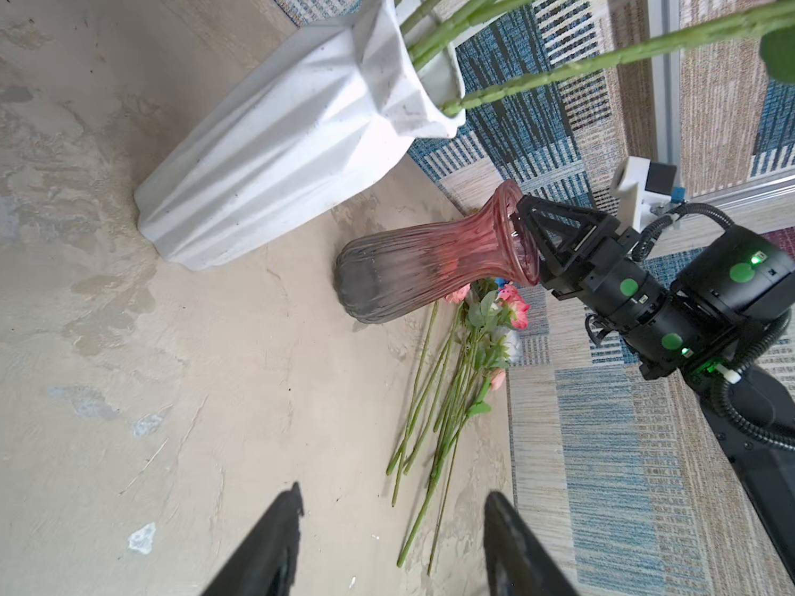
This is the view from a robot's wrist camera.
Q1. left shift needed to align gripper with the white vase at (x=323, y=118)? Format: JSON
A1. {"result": true}

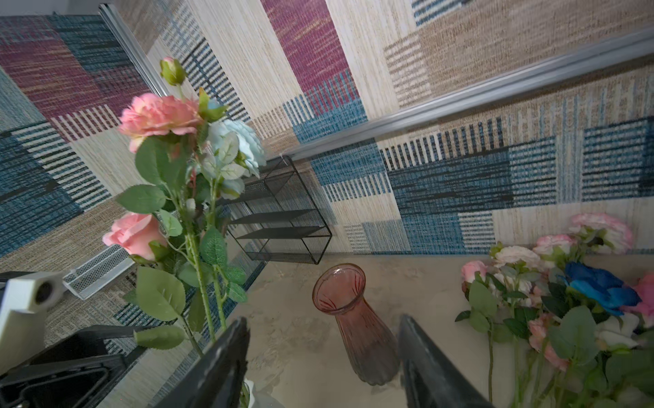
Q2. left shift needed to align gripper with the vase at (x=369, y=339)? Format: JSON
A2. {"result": false}

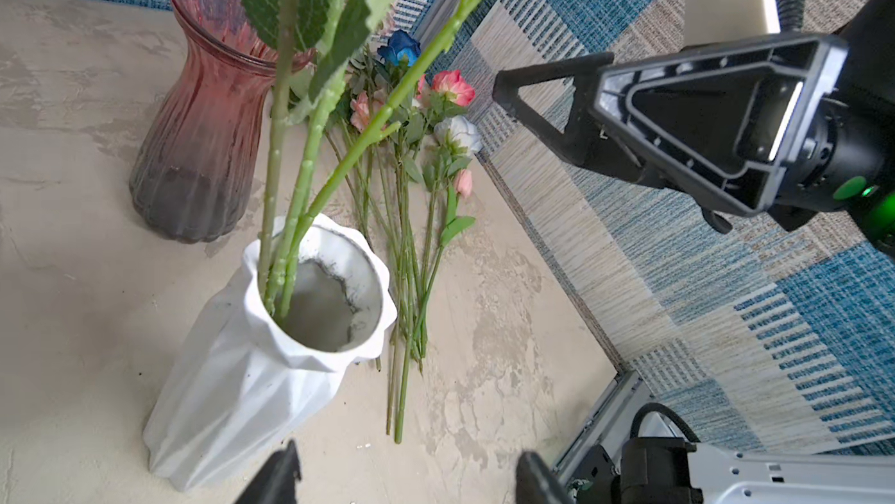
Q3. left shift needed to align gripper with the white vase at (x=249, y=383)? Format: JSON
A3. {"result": true}

